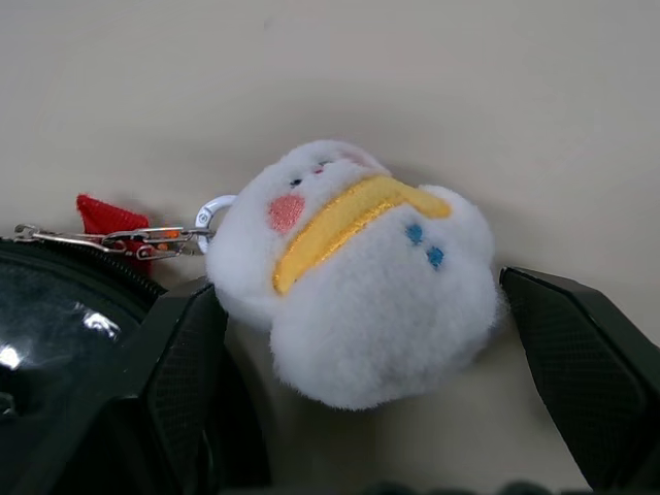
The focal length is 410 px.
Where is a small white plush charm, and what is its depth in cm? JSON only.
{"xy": [356, 274], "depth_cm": 7.8}
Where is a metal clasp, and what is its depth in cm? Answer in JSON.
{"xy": [144, 240], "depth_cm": 11.6}
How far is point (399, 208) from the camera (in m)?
0.086
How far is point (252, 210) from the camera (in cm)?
9.4
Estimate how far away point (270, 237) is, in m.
0.088
